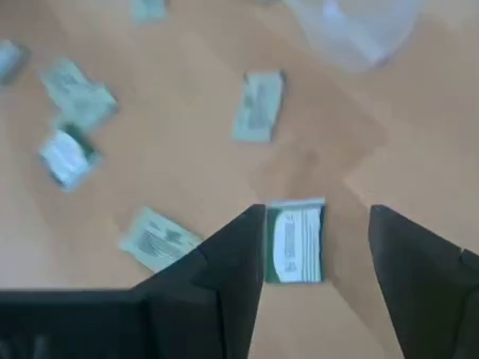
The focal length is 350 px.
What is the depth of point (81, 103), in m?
0.300
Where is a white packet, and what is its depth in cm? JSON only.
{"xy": [294, 241], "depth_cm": 21.4}
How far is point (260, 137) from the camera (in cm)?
24.8
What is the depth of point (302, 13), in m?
0.285
